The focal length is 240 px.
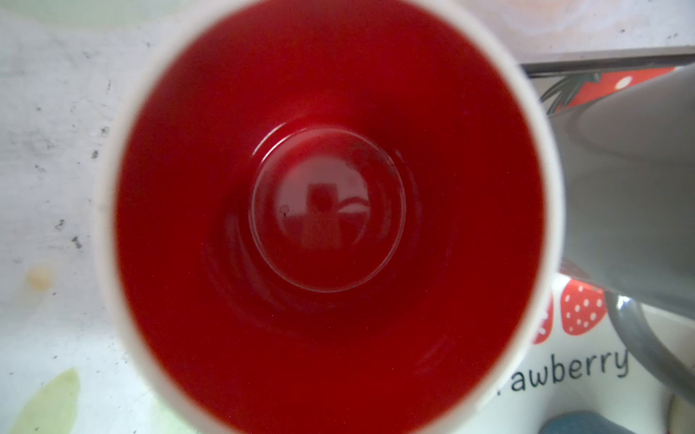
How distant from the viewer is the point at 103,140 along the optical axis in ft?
0.390

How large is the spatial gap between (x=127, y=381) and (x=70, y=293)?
50 millimetres

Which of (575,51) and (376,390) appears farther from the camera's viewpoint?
(575,51)

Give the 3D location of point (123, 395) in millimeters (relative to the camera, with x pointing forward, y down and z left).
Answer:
(125, 89, 110)

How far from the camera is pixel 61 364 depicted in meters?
0.121

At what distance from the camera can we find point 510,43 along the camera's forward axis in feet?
0.449

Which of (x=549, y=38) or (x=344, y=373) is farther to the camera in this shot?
(x=549, y=38)

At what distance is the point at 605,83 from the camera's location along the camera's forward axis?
0.424ft

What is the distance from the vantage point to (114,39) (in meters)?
0.117

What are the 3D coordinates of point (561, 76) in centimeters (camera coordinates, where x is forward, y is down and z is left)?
(12.5, -6.4, -11.5)

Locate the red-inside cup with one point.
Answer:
[327, 210]

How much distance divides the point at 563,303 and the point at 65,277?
26.9 centimetres

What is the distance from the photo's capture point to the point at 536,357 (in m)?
0.143

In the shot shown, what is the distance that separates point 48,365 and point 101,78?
135mm

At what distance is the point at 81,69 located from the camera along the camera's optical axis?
0.382ft

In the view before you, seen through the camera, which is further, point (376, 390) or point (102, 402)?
point (102, 402)

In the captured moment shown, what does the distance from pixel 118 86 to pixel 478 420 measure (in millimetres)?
254

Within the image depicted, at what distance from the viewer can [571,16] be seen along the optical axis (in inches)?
5.50
